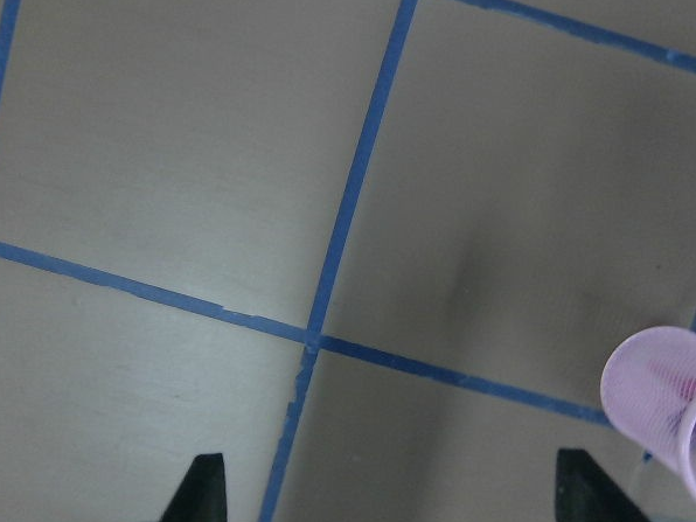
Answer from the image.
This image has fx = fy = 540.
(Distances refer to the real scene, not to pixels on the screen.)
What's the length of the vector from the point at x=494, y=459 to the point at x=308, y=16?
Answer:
It's about 31.5 cm.
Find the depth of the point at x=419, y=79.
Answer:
Looks like 34.3 cm.
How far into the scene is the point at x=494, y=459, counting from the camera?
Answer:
Estimated at 36.8 cm.
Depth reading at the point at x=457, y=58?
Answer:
It's roughly 34.2 cm from the lens.
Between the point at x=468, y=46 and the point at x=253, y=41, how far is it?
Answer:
~13.5 cm
